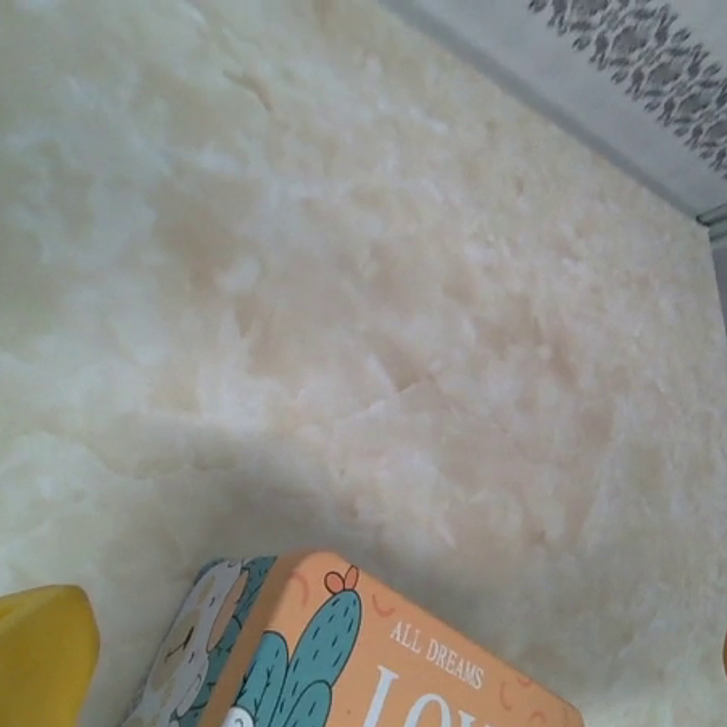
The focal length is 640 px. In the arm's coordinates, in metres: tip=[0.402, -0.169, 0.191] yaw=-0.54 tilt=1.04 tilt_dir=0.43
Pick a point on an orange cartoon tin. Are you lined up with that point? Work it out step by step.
Orange cartoon tin: at (295, 668)
Going straight down, the gripper lands at: (48, 613)
Gap right in the image ≈ 0.052 m
Gap up in the image ≈ -0.014 m
Image right, in the arm's axes = (cos(yaw), sin(yaw)) = (cos(-0.54), sin(-0.54)) = (0.858, -0.514)
Image up, in the arm's axes = (-sin(yaw), cos(yaw)) = (0.514, 0.858)
Move = gap right · image right + gap up · image up = 0.052 · (0.858, -0.514) + (-0.014) · (0.514, 0.858) = (0.037, -0.039) m
Target = tip + move = (0.402, -0.169) + (0.037, -0.039) = (0.439, -0.208) m
Length of the move = √(0.037² + (-0.039)²) = 0.054 m
Lined up (within 0.02 m)? 0.054 ≥ 0.02, so no
